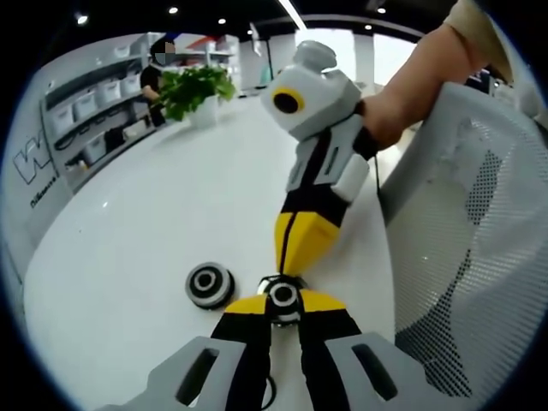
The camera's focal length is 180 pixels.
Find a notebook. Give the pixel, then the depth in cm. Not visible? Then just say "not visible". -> not visible
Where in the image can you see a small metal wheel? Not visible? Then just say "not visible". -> 282,295
